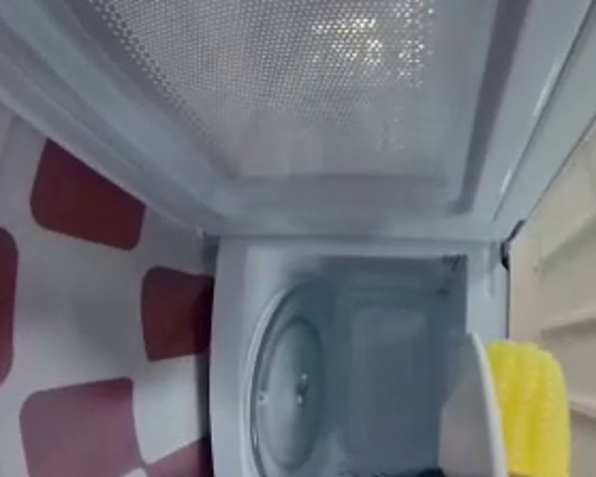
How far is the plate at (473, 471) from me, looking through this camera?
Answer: approx. 6.7 centimetres
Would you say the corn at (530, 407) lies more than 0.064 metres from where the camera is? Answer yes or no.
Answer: yes
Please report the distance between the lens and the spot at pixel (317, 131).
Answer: approx. 16.0 centimetres
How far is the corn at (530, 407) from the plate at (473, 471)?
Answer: approx. 3.8 centimetres
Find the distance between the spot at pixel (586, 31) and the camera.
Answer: approx. 6.4 centimetres
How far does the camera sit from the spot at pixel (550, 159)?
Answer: approx. 11.6 centimetres
